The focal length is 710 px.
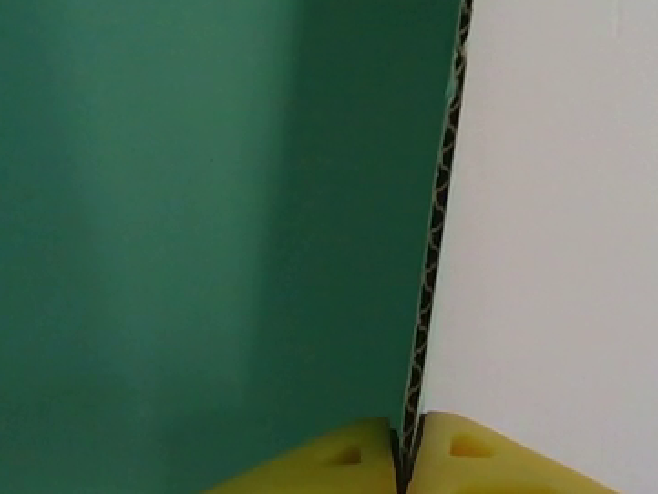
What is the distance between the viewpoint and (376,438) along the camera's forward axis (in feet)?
0.28

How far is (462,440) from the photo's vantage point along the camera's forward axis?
83mm

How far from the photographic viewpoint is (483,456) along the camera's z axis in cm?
8.0

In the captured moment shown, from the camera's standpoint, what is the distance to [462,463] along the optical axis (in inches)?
3.06

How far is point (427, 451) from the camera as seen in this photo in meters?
0.08

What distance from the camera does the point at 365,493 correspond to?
0.07 metres

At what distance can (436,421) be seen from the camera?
0.09 metres
